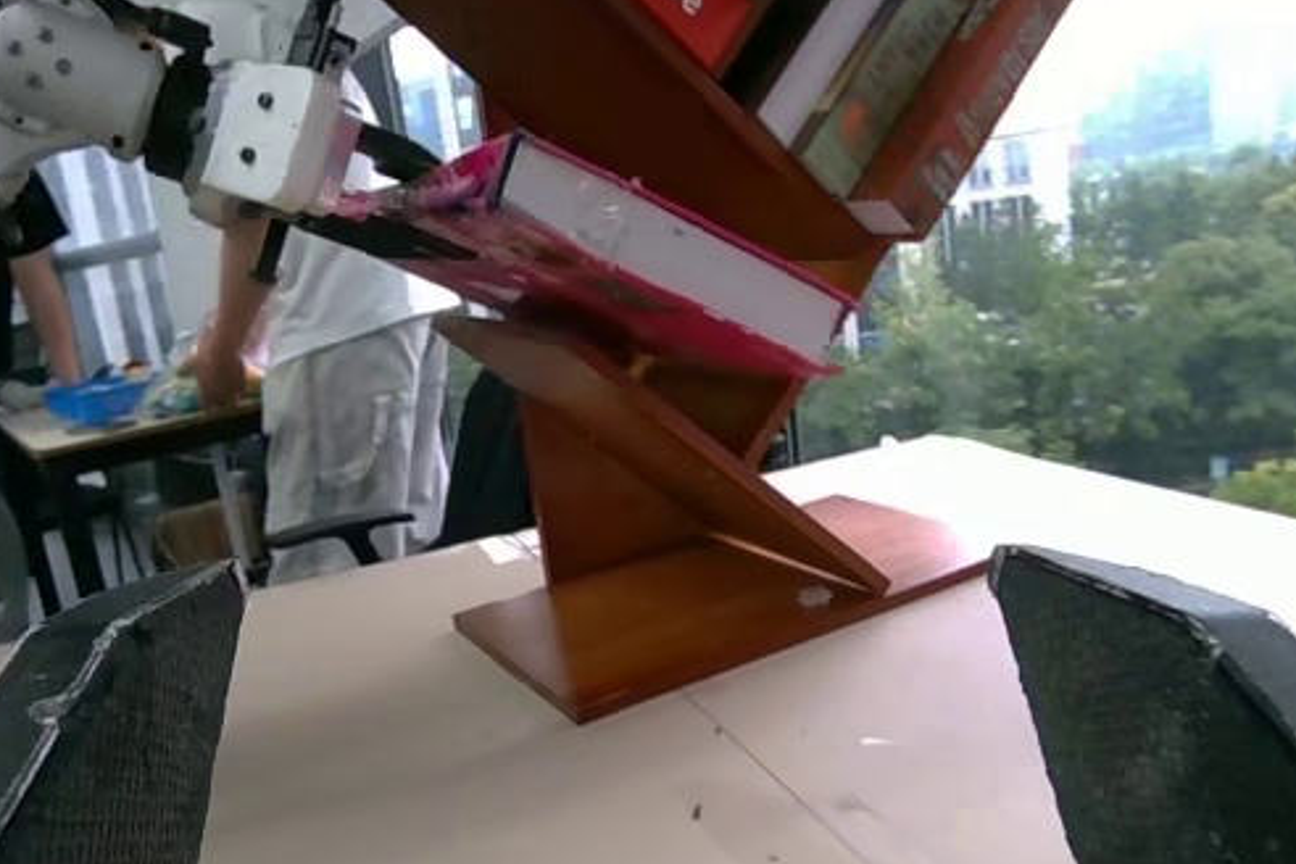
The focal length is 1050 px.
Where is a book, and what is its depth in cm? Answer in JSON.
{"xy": [907, 188], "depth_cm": 45.0}
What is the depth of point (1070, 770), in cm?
8.8
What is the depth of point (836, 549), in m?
0.512
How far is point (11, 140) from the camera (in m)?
0.402
